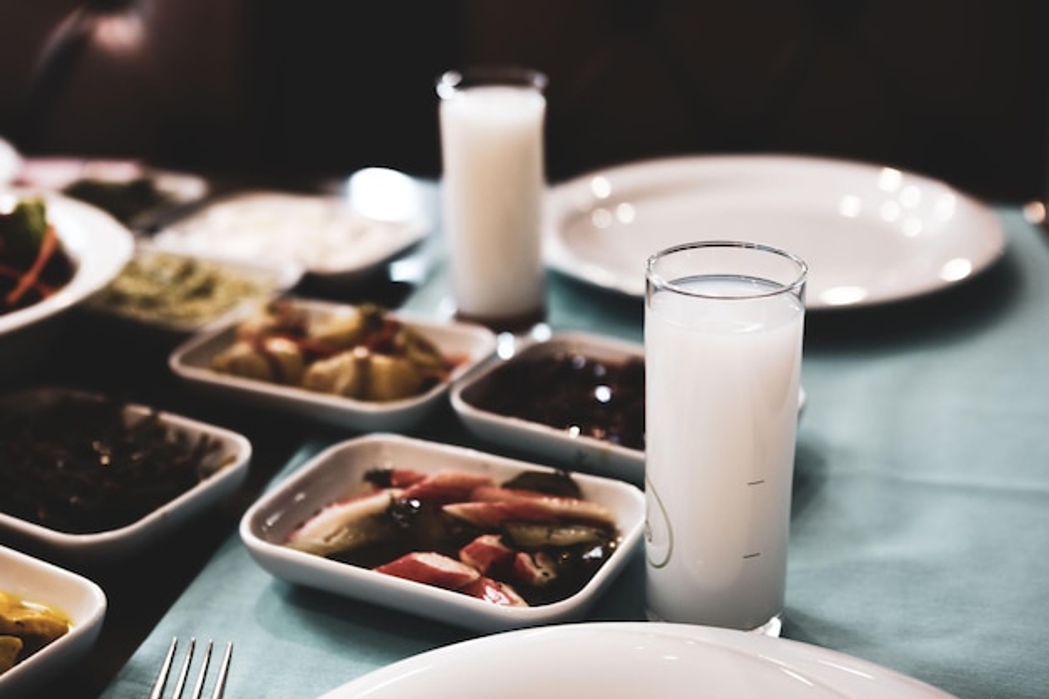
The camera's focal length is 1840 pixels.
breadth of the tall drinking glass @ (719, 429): 5 centimeters.
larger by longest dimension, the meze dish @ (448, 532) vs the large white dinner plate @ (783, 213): The large white dinner plate.
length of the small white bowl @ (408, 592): 15 centimeters.
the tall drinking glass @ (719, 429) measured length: 13 centimeters.
